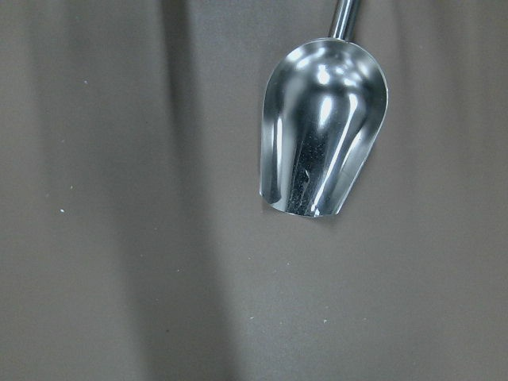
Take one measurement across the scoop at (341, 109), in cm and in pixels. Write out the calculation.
Actual size ≈ 10.0 cm
Endpoints: (264, 97), (384, 117)
Size in pixels = √((384 − 264)² + (117 − 97)²) = 122 px
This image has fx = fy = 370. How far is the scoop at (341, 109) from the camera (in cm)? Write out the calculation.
Depth = focal length × actual size / size in pixels = 370 × 10.0 / 122 = 30.3 cm
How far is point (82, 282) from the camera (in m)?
0.341
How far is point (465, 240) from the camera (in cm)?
33.5
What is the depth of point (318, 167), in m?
0.312
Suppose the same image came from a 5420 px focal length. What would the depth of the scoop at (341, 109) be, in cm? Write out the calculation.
Depth = focal length × actual size / size in pixels = 5420 × 10.0 / 122 = 444.3 cm
